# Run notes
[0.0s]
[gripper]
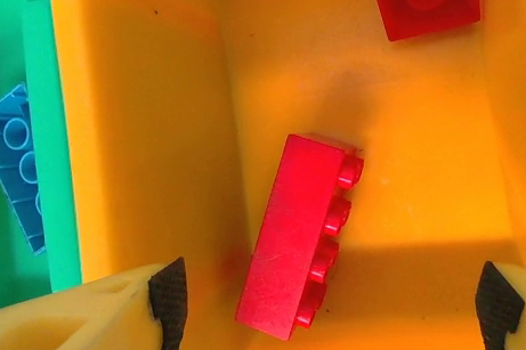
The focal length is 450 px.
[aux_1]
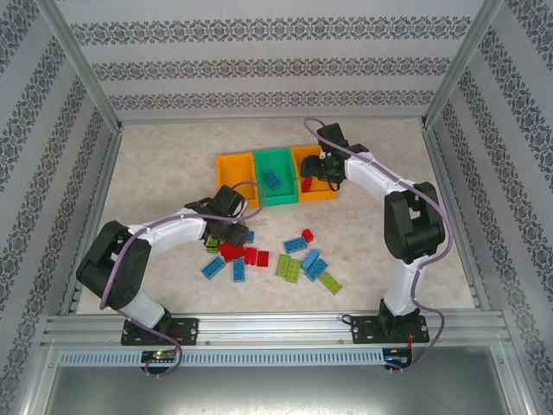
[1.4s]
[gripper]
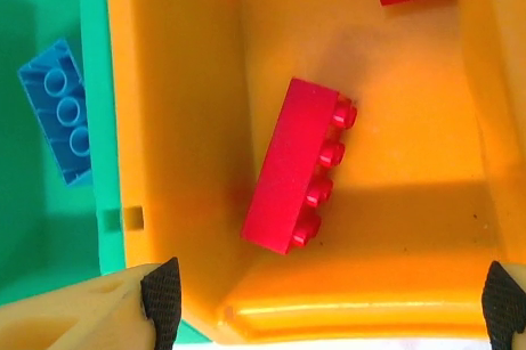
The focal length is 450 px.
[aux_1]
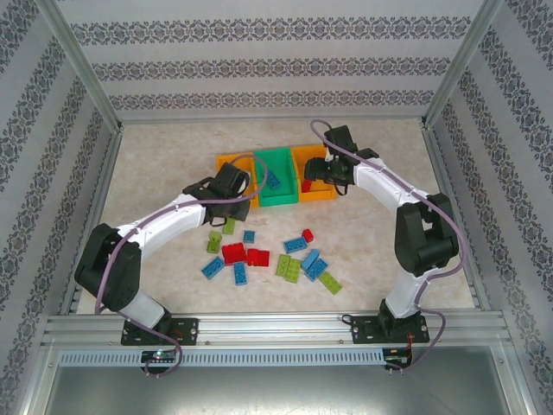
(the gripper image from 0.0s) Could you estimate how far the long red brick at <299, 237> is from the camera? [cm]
14.3

